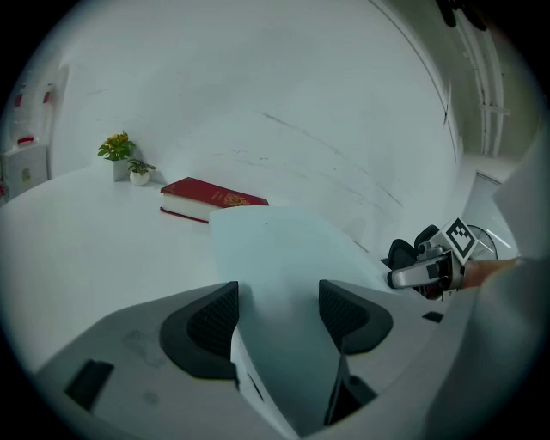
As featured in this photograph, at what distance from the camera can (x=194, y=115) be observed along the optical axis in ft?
0.952

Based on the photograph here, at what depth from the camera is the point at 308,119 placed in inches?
14.56

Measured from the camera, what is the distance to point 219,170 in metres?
0.387

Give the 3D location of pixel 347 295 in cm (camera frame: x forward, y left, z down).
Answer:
(6.2, -3.9, 4.3)

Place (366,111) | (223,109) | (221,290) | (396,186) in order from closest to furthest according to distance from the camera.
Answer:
(221,290), (223,109), (366,111), (396,186)

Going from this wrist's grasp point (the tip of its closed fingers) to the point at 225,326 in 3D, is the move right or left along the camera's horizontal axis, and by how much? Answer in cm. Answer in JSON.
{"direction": "left", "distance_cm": 4.0}

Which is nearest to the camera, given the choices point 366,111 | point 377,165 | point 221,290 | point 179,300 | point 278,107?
point 179,300

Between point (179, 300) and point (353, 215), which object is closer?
point (179, 300)

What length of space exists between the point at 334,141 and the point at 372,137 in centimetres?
21.3

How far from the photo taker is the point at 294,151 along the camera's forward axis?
16.28 inches

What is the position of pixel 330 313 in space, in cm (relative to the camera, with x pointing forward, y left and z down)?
(7.2, -3.5, 6.3)

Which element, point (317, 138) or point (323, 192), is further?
point (323, 192)

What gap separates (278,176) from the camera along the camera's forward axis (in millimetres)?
442

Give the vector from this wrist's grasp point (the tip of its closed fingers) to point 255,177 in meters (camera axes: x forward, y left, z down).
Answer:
(0.316, 0.082, -0.194)

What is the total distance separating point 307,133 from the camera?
0.392m

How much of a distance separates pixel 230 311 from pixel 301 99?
0.533 metres

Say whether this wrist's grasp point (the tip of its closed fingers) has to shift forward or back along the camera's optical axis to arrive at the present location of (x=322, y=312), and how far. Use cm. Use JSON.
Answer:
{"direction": "back", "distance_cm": 2.8}

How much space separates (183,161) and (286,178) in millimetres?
353

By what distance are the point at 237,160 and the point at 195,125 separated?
175 millimetres

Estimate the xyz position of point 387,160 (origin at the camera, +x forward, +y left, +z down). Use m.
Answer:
(0.504, -0.550, -0.294)

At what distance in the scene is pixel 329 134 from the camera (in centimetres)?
40.7

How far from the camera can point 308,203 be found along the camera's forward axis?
0.516m

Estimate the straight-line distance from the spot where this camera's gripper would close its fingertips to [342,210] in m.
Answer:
0.559

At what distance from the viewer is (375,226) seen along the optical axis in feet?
2.253

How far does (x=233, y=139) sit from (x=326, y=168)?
34.5 centimetres

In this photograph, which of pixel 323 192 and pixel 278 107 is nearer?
pixel 278 107

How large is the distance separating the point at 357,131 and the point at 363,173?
18.5cm
